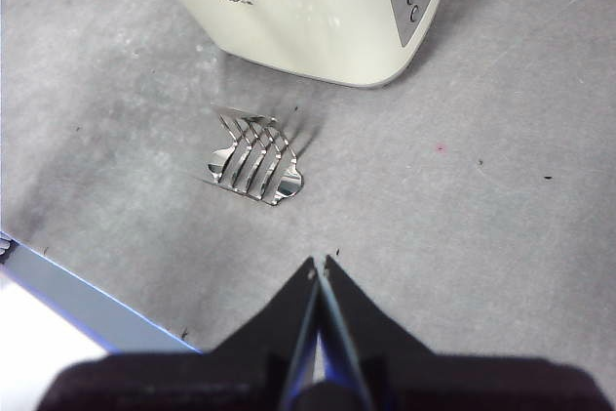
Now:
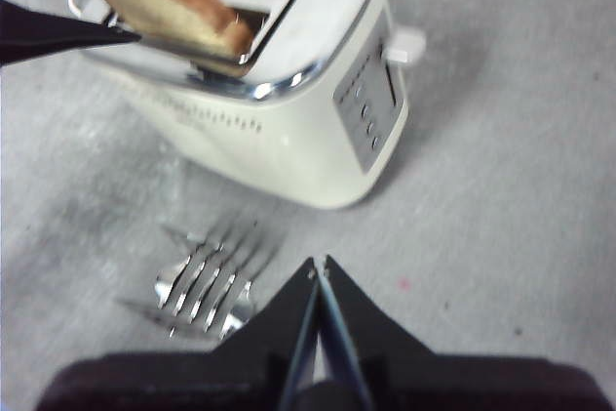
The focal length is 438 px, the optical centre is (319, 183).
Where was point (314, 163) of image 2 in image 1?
[359, 29]
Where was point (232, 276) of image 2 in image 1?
[278, 156]
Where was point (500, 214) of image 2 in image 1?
[531, 80]
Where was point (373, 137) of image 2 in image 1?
[413, 5]
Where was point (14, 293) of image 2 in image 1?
[73, 185]
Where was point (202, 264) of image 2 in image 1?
[249, 146]
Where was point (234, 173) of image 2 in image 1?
[275, 59]
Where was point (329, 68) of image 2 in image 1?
out of view
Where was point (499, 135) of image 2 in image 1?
[530, 9]
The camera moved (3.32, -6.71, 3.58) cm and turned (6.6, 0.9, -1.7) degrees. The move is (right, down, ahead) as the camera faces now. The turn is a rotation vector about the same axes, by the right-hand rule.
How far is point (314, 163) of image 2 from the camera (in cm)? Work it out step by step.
In image 1: (359, 29)
Lens distortion: small
Without the rotation = (359, 29) rotated by (-6.6, -0.9, 1.7) degrees = (355, 85)
Shift in y = 85 - 163 = -78 px
Pixels from centre = 85 - 183 = -98 px
Depth = (focal length * move down - pixels from centre * move ahead) / shift = (438 * (-6.71) - (-98) * 3.58) / (-78) = (-2938.98 - (-350.84)) / (-78) = -2588.14 / (-78) = 33.2 cm
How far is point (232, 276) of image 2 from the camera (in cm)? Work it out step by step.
In image 1: (278, 156)
Lens distortion: small
Without the rotation = (278, 156) rotated by (-6.6, -0.9, 1.7) degrees = (271, 205)
Shift in y = 205 - 276 = -71 px
Pixels from centre = 205 - 183 = 22 px
Depth = (focal length * move down - pixels from centre * move ahead) / shift = (438 * (-6.71) - 22 * 3.58) / (-71) = (-2938.98 - 78.76) / (-71) = -3017.74 / (-71) = 42.5 cm
